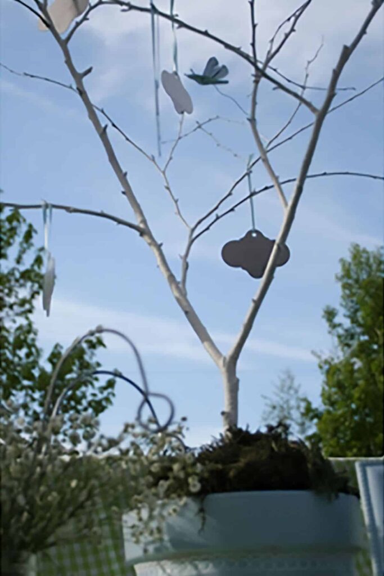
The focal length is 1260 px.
The thin hanging string at x=250, y=192 length, in feet?
~0.3ft
i need the depth for the cloud-shaped metal tag at x=253, y=253
In feet, please.
~4.7ft
How far is the white hanging tag at x=48, y=284 from me, looking through this camera, in feet?
~4.3ft
The white hanging tag at x=48, y=284 — how long is it, in feet?
~0.2ft
